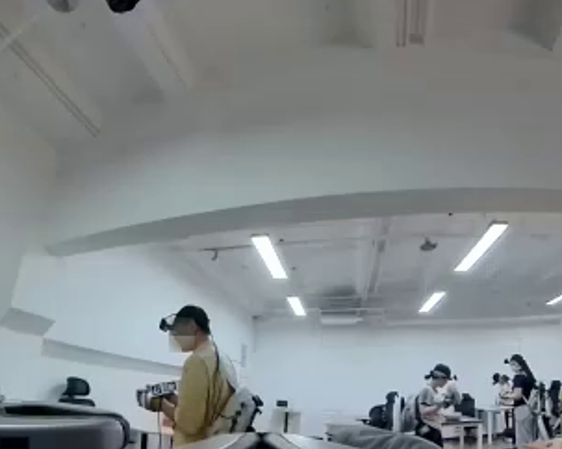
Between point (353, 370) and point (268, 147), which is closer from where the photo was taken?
point (268, 147)

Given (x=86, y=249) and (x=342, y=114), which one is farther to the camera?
(x=86, y=249)

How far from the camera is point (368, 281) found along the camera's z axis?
5.69 metres

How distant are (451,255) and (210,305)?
458.4 cm

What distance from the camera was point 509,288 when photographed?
5434 millimetres

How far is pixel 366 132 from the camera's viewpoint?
165.3cm

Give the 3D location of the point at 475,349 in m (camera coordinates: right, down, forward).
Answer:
(4.313, 2.481, 5.070)

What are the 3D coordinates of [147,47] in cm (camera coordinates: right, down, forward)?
(-89.7, -129.7, 179.4)

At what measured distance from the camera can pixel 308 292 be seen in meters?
6.04

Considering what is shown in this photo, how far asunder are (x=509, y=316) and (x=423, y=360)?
231.4 centimetres

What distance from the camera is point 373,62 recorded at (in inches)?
77.62

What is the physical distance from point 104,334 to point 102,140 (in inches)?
79.29

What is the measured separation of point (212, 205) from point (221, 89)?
3.605 feet

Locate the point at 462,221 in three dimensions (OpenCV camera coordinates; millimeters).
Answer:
(2819, -147, 4075)

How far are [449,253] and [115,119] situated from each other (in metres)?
5.31

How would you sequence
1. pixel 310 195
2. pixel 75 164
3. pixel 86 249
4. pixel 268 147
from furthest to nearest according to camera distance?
pixel 75 164, pixel 86 249, pixel 268 147, pixel 310 195

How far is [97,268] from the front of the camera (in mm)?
2638

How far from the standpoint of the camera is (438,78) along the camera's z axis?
1782mm

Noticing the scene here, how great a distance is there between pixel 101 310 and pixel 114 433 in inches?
124.19

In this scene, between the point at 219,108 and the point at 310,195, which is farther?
the point at 219,108

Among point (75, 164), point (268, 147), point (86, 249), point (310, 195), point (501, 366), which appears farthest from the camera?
point (501, 366)

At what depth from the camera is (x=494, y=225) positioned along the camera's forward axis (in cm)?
282.0

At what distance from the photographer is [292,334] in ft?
19.37
